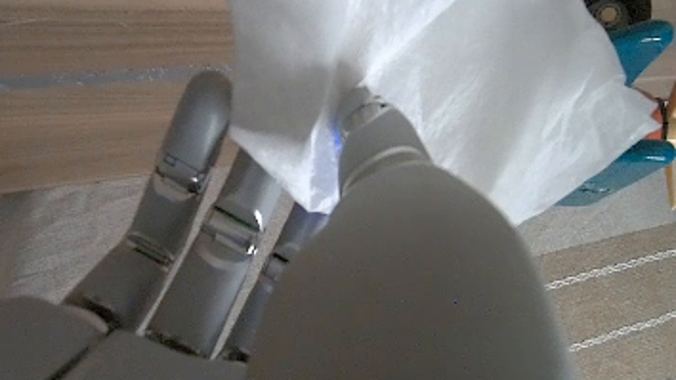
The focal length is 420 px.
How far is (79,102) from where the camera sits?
35.0 centimetres

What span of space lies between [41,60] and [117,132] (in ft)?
0.454

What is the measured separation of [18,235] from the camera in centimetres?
49.1

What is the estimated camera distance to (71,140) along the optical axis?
1.339 feet

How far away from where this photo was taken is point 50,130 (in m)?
0.383

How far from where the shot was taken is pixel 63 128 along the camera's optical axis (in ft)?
1.268

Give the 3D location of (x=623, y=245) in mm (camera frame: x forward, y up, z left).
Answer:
(867, -106, -548)

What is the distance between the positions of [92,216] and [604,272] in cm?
87.8

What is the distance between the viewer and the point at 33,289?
47.6cm

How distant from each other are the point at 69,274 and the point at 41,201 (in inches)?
3.67

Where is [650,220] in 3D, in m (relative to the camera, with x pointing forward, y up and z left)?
(0.911, -0.065, -0.621)

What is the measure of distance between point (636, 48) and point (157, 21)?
32.6 centimetres

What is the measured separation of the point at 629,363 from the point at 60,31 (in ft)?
3.168

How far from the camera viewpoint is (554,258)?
0.797 meters

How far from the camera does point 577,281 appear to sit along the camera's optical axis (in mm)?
802

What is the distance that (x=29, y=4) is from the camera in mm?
244

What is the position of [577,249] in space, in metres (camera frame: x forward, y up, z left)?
(0.822, -0.108, -0.440)

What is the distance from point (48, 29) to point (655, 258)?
1.041 meters
